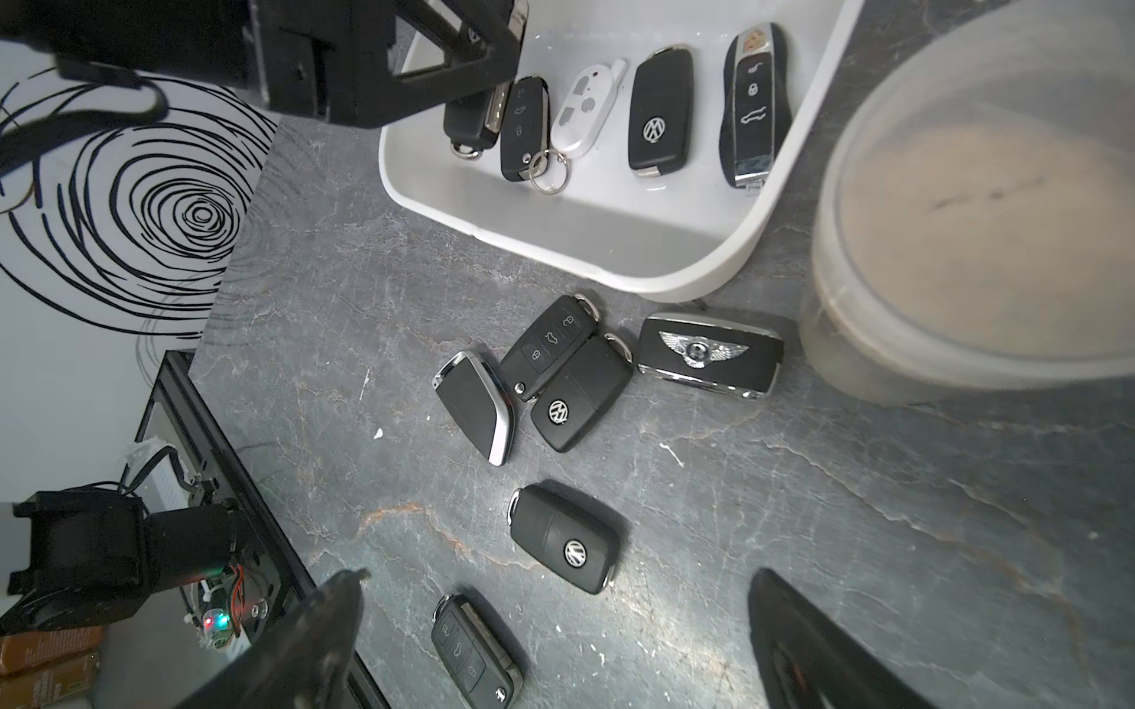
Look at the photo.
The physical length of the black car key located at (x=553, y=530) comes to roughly 6.7 cm.
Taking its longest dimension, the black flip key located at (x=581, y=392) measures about 6.8 cm.
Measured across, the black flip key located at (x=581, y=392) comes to 3.4 cm.
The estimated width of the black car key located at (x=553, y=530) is 3.5 cm.
